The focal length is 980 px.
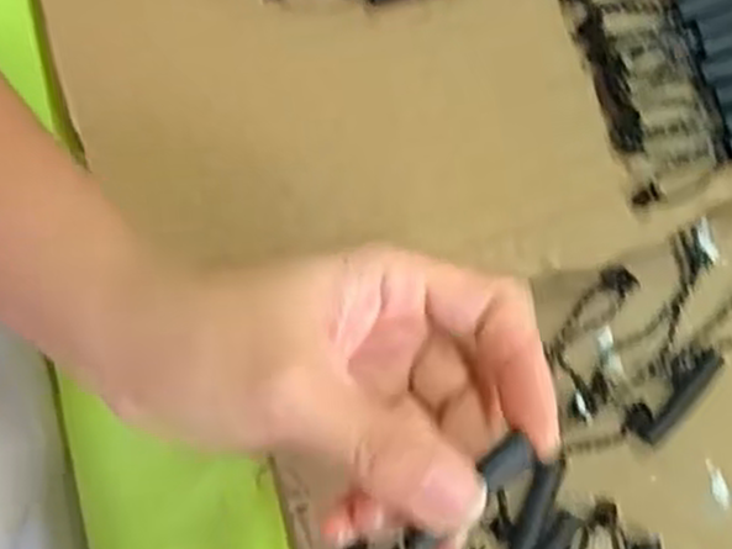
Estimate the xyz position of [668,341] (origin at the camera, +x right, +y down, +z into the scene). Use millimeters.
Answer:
(103, 23, 330)

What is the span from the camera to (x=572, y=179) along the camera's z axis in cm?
31.9

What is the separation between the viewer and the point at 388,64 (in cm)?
33.5

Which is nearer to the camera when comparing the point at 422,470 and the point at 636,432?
the point at 422,470

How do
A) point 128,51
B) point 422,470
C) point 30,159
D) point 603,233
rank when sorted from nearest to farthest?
point 422,470 → point 30,159 → point 603,233 → point 128,51

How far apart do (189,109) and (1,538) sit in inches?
6.36

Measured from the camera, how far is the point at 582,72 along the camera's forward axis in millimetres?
330

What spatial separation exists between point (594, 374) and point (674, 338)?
0.030 meters

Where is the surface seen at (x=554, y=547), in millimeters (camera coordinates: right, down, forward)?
(61, 88, 318)

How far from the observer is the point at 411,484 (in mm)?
228

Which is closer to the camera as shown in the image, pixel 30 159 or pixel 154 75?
pixel 30 159

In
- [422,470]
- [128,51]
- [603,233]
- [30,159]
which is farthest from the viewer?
[128,51]

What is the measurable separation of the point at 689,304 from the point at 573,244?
5.0 centimetres

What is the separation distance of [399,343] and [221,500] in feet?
0.394

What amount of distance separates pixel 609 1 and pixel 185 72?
0.494 feet

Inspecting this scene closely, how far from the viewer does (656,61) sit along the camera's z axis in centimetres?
32.5

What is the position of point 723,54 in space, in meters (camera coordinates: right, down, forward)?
(0.119, -0.073, 0.319)

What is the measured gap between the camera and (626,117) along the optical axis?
1.057 ft

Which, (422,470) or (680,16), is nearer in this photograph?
(422,470)

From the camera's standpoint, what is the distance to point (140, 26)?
35.0 centimetres

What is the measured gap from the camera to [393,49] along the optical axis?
33.8 cm

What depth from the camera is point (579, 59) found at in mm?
331

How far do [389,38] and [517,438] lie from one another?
15.9cm
